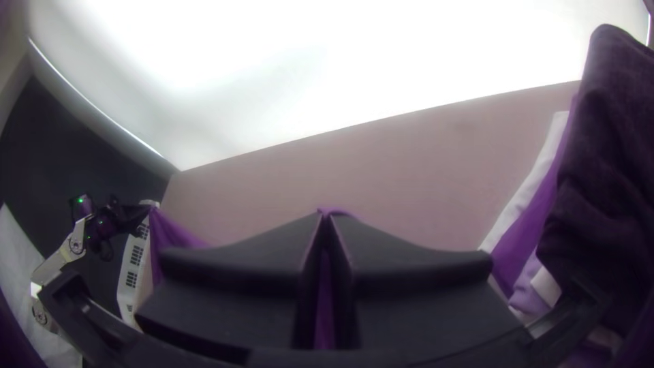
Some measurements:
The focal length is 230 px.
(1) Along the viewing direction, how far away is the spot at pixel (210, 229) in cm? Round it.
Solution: 42
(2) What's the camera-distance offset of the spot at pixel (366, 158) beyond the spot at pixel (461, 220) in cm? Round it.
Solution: 11
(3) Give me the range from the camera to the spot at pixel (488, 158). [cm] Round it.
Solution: 21
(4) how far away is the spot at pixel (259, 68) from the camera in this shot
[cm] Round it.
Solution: 44
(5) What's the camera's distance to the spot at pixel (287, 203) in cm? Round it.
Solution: 34
